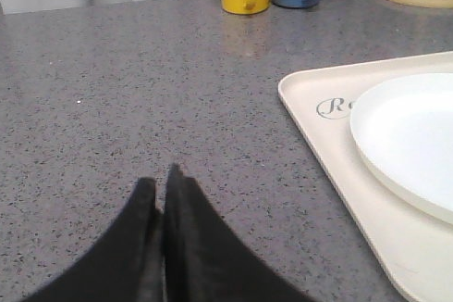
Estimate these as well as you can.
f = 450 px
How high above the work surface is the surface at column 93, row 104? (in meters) 0.000 meters
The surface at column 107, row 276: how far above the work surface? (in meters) 0.182 meters
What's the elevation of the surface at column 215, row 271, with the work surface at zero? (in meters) 0.180 meters
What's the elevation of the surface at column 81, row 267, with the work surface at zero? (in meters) 0.181 meters
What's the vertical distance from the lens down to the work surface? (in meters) 0.243 meters
